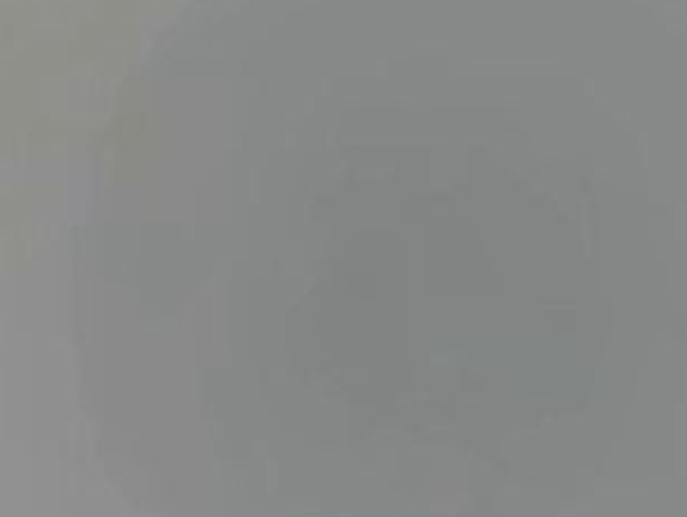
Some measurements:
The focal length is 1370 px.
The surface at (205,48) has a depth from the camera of 45.7 centimetres.
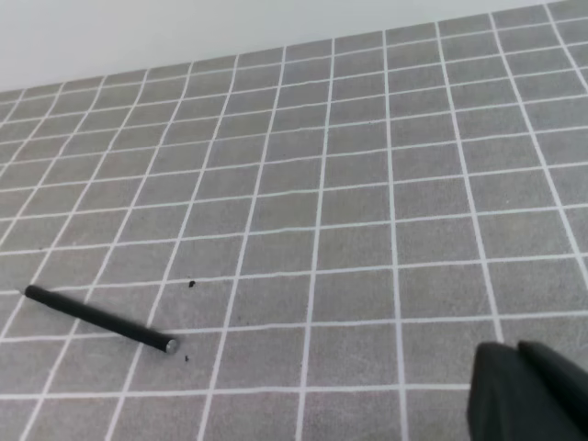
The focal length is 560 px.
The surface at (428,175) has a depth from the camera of 39.8 centimetres.
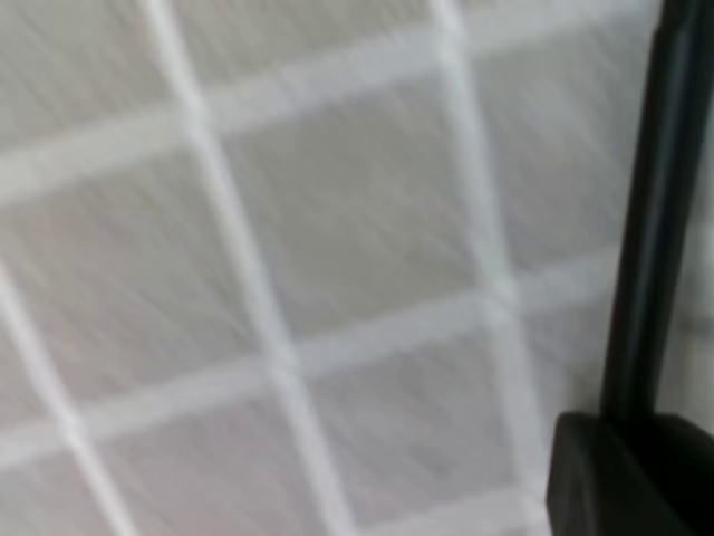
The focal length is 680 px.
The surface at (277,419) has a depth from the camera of 16.7 centimetres.
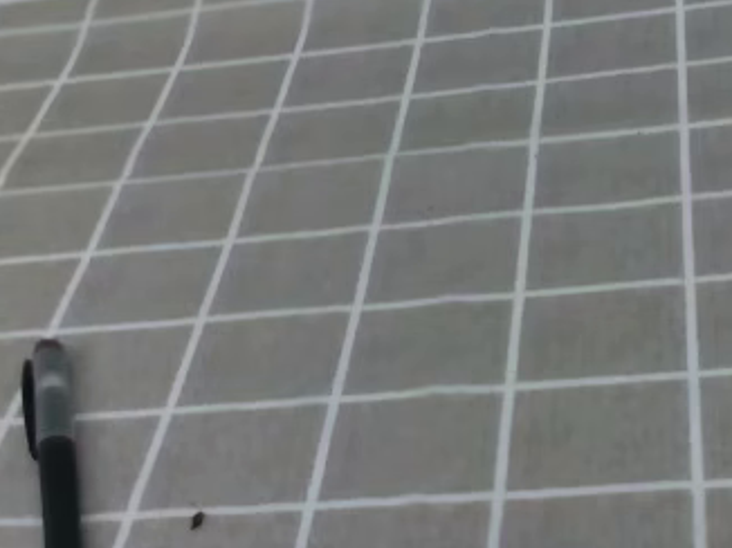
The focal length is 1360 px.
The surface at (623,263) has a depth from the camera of 41.2 centimetres.
